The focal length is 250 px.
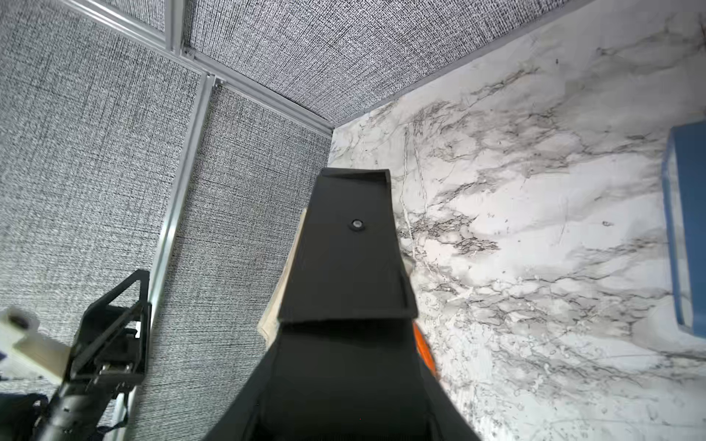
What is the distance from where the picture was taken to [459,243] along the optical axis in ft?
1.350

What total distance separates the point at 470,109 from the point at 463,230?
213 millimetres

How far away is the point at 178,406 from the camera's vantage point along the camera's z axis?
25.71 inches

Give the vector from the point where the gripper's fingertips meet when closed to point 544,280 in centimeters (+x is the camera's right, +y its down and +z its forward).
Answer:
(25.2, 2.8, 21.6)

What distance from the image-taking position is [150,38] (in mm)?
579

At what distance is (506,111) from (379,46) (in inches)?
10.62

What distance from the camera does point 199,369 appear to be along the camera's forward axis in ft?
2.218

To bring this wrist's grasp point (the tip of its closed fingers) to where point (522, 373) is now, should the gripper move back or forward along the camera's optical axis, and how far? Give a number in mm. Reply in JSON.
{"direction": "forward", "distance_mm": 213}

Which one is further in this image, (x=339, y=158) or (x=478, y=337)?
(x=339, y=158)

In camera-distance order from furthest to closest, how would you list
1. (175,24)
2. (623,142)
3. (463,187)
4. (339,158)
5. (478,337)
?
(339,158)
(175,24)
(463,187)
(478,337)
(623,142)

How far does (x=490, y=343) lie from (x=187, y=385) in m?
0.748

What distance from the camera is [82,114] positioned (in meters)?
0.532

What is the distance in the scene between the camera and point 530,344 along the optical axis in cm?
30.9

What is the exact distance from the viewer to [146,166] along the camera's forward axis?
595 millimetres

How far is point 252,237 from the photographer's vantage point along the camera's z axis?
0.738 metres

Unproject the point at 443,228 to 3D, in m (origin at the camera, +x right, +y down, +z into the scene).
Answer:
(0.178, 0.023, 0.444)

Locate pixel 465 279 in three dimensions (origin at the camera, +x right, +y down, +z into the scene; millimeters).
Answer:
(193, 97, 391)

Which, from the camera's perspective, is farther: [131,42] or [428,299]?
[131,42]

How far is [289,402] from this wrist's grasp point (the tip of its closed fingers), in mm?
42

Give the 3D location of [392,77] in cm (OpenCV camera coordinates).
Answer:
(11.2, -29.4, 56.9)

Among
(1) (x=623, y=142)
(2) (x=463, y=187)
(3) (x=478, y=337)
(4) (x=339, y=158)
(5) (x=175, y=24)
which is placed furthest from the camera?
(4) (x=339, y=158)

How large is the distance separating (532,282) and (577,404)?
122mm

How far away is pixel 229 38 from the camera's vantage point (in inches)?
22.43

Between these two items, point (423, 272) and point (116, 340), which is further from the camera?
point (423, 272)

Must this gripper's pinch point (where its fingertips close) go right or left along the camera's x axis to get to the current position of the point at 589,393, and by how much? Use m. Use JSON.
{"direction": "right", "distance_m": 0.259}

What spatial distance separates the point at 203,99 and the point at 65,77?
0.830 ft

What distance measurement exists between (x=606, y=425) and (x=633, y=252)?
16.5 cm
